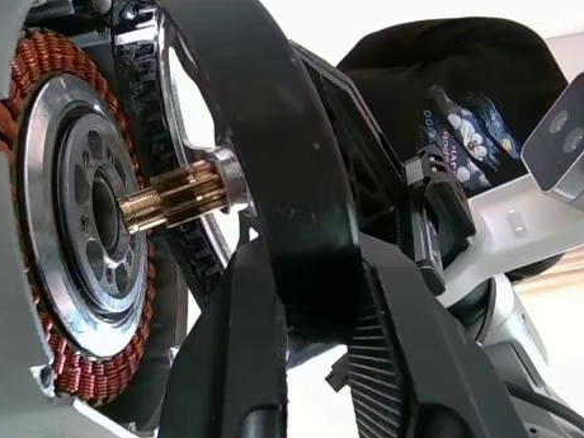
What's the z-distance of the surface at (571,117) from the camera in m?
0.190 m
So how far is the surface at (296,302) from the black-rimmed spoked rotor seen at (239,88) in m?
0.034 m
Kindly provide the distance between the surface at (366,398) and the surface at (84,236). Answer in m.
0.056 m
